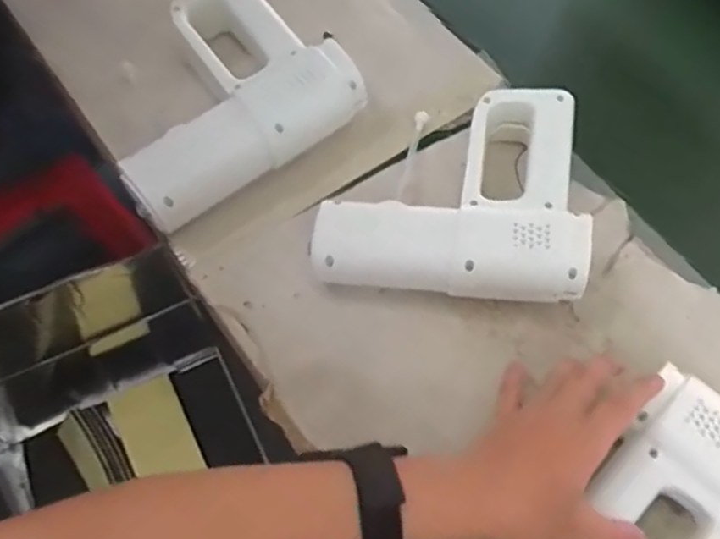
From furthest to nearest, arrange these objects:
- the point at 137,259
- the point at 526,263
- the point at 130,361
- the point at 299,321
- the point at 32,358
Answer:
the point at 130,361 → the point at 32,358 → the point at 137,259 → the point at 299,321 → the point at 526,263

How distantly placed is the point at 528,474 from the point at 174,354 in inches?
38.42

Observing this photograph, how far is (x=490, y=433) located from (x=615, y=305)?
0.18 m

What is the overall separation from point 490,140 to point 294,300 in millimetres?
220

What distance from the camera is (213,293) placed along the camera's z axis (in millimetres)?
549

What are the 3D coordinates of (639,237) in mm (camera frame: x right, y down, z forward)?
(242, -28, 549)

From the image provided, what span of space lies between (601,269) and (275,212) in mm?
283

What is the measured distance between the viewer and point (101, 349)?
44.45 inches

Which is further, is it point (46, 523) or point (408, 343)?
point (408, 343)

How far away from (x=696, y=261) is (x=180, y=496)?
2.299 feet

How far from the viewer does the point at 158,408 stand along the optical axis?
1155 mm

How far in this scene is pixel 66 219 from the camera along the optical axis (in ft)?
4.20

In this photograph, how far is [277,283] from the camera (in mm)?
546

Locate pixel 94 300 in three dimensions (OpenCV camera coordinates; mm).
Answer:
(-370, 44, 979)

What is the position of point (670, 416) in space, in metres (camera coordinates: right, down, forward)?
(0.212, 0.101, 0.431)

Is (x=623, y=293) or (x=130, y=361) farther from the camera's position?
(x=130, y=361)

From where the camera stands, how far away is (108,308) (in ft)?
3.34

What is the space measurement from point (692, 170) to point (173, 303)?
78.4 centimetres

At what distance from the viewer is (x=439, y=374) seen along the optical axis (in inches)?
20.28

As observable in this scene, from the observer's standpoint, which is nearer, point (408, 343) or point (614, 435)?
point (614, 435)

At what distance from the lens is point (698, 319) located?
51.0 cm

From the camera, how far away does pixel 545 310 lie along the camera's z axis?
0.52 meters

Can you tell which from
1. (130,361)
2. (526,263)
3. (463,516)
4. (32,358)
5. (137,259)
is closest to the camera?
(463,516)
